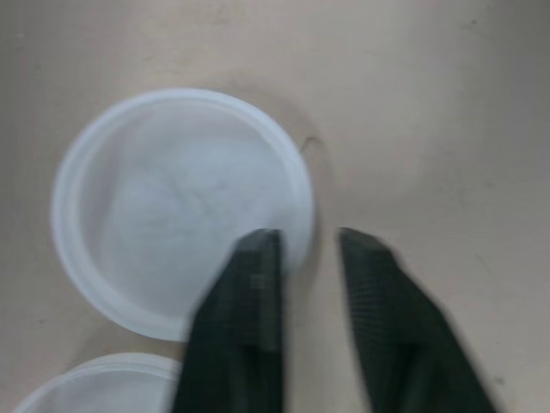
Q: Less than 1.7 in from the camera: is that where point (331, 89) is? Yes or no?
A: No
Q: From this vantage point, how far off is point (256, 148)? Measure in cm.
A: 9.9 cm
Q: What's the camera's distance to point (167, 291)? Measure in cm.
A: 9.9 cm
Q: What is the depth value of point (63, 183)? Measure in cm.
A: 9.3 cm
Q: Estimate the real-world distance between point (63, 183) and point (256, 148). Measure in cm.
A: 5.5 cm
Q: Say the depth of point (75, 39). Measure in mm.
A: 94 mm
